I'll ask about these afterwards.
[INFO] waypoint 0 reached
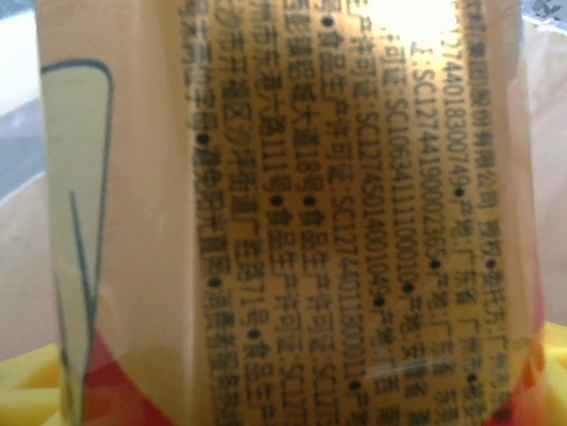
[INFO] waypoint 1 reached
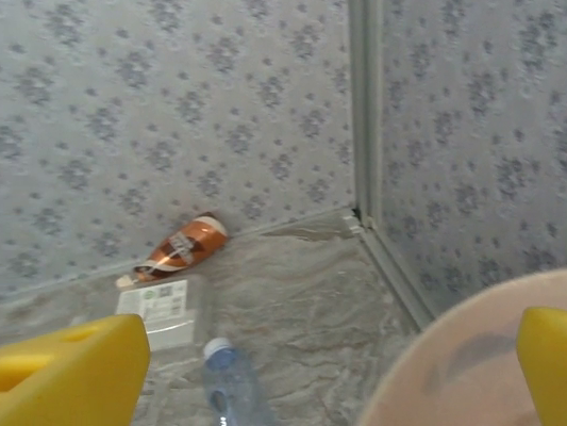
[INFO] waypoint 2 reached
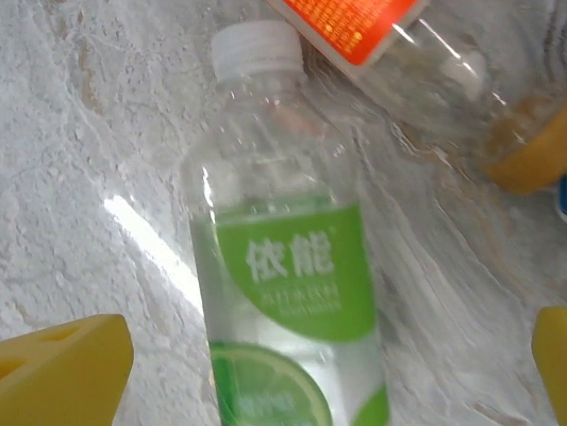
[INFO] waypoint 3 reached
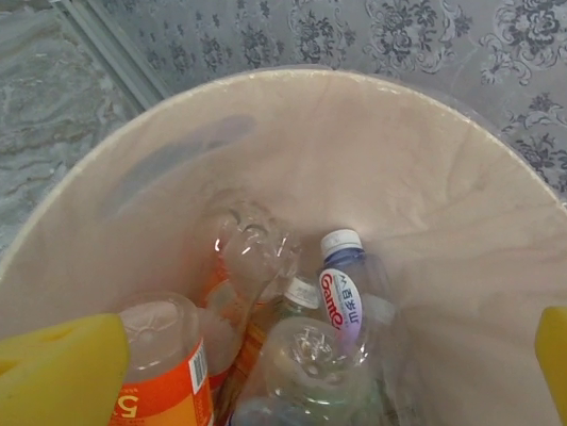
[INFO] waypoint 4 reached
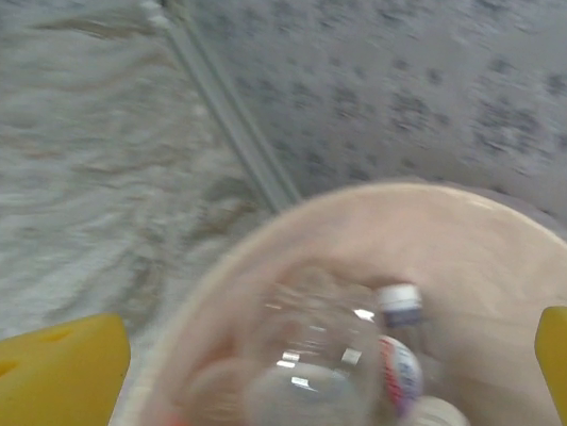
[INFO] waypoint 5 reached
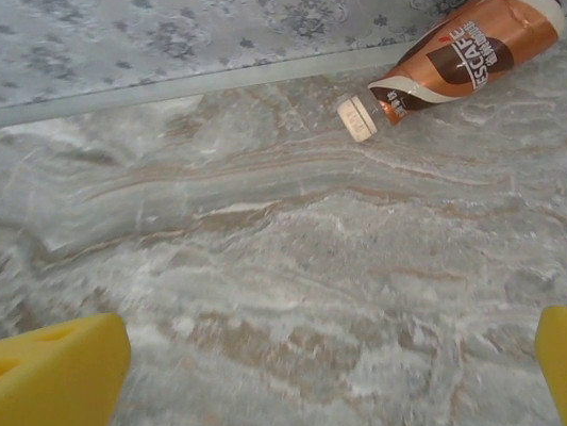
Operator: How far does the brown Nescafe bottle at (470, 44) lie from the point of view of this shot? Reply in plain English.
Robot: Depth: 27.6 cm.
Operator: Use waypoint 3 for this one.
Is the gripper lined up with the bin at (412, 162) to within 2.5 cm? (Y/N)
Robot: N.
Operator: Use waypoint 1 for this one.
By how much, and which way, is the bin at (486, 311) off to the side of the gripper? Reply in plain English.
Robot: I'd say 7.3 cm right.
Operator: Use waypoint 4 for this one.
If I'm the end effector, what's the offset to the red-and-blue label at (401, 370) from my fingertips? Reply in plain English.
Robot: Head 5.2 cm right, 18.2 cm down and 13.8 cm forward.
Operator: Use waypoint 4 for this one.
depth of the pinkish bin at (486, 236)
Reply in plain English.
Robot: Approximately 24.4 cm.
